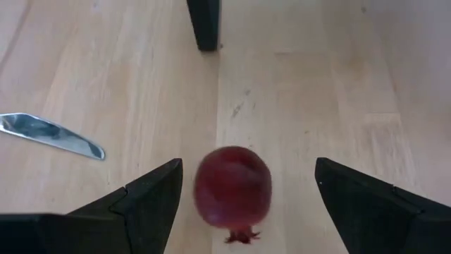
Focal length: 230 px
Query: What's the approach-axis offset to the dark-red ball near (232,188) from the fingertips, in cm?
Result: Approximately 0.5 cm.
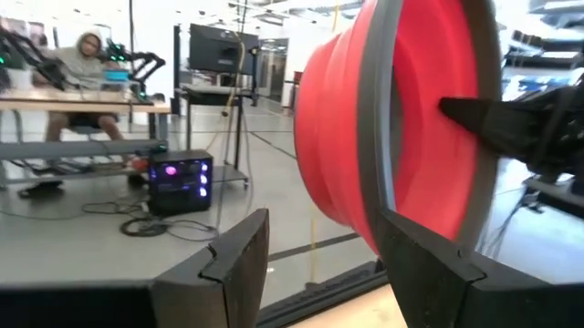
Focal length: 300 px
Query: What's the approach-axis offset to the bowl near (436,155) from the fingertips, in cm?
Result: Approximately 13.6 cm.
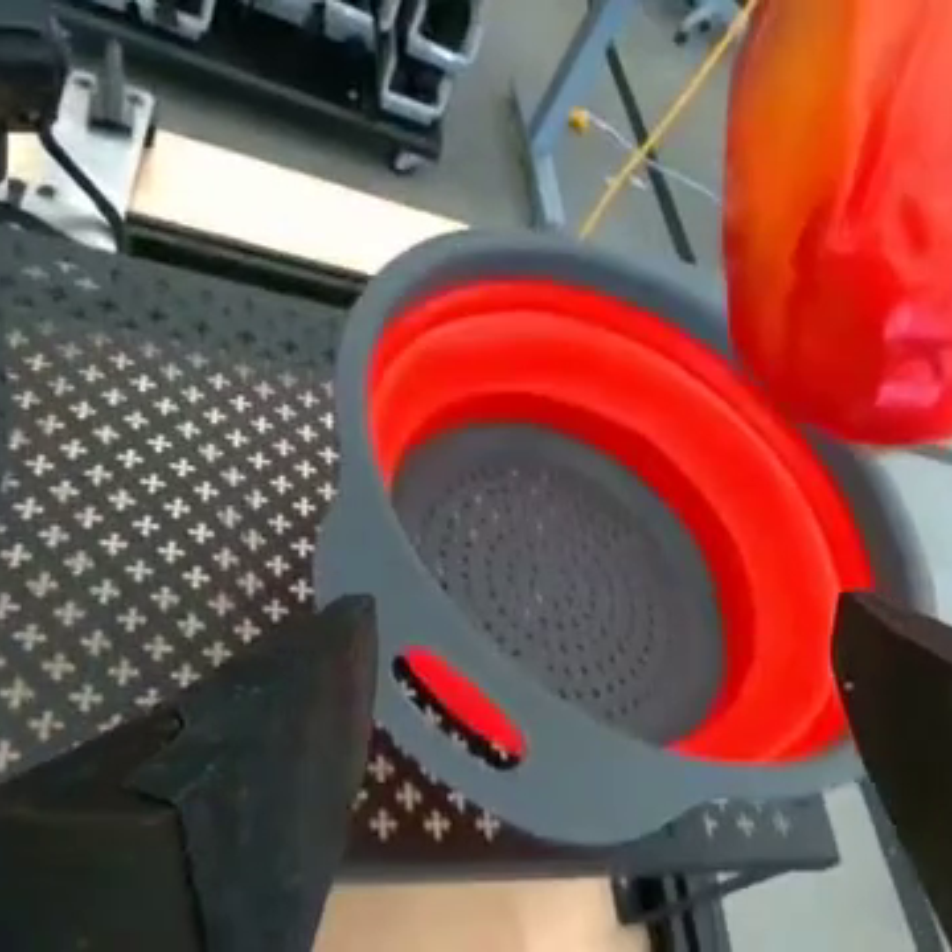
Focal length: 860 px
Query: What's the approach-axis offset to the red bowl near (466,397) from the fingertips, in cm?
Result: Approximately 20.7 cm.
